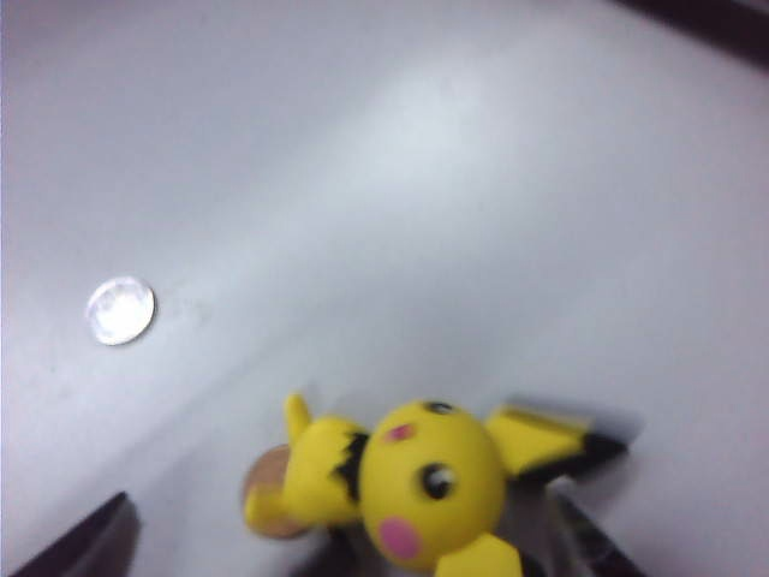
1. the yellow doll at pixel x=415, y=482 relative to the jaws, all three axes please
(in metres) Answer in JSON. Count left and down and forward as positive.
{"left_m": -0.013, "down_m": 0.000, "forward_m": 0.004}
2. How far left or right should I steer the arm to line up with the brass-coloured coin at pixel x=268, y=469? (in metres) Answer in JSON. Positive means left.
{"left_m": 0.021}
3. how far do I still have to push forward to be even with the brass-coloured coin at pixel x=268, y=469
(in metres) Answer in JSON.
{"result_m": 0.025}
